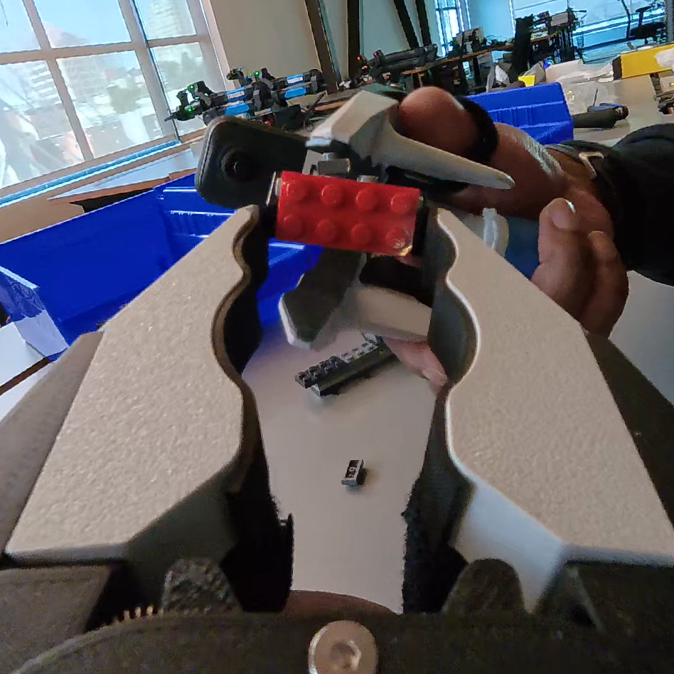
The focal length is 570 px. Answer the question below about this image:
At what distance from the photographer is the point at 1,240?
110.97 inches

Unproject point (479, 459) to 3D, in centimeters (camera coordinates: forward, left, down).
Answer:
(7.4, -1.8, 1.5)

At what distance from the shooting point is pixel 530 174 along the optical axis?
0.23 metres

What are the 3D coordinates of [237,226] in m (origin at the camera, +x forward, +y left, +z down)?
(0.121, 0.021, -0.024)

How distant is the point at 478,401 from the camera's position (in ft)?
0.27

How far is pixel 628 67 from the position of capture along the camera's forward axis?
153.0 cm

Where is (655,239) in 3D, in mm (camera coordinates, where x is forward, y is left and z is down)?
(283, -161, -51)

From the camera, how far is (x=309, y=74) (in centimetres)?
273.5

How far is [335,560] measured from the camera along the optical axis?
25.7 cm

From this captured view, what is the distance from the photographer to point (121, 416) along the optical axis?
81mm

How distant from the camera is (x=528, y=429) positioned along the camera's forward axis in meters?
0.08

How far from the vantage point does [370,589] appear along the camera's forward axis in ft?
0.79

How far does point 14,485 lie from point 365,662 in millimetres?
47
